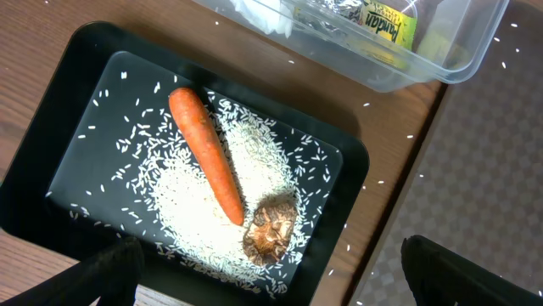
How wide does the carrot at pixel (187, 109) measure? In millimeters, please. Answer: About 23 mm
Camera distance of the carrot at pixel (187, 109)? In millimeters, please. Answer: About 238 mm
From the camera, how far is the black tray at pixel (61, 158)? In millimeters, please. Answer: About 254 mm
